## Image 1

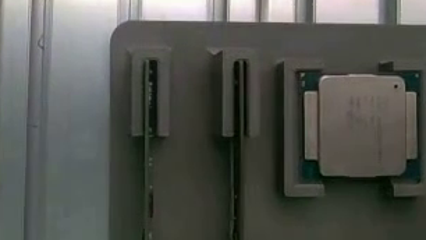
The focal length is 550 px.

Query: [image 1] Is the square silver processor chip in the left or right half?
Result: Right.
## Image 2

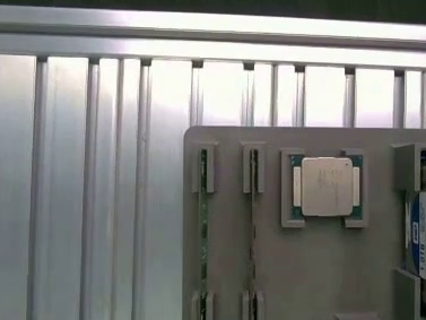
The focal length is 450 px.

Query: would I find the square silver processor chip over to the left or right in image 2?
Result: Right.
